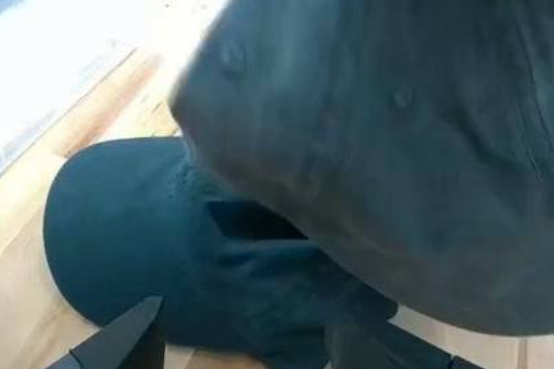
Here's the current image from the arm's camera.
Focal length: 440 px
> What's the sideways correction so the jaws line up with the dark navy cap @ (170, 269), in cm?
left 3.4 cm
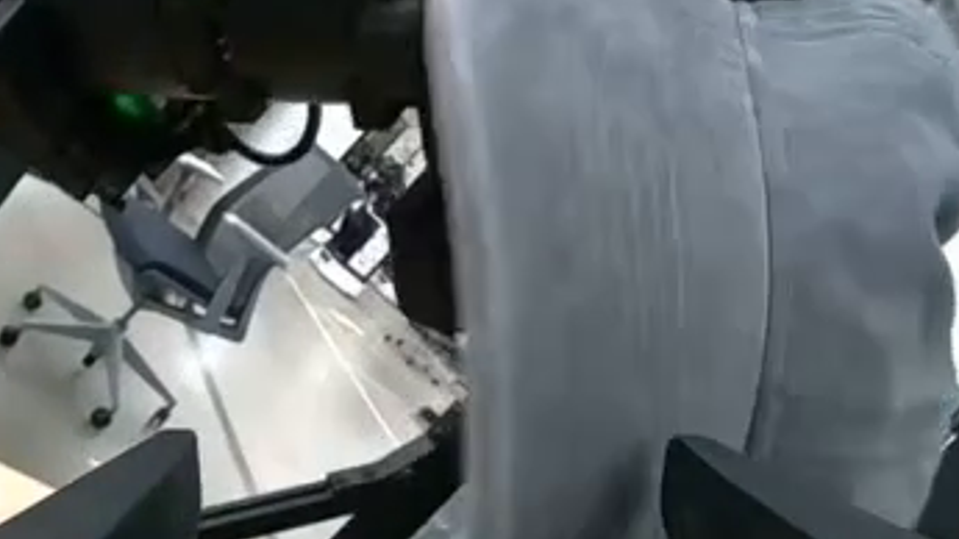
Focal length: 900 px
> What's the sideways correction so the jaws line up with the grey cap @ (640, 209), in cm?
right 2.4 cm
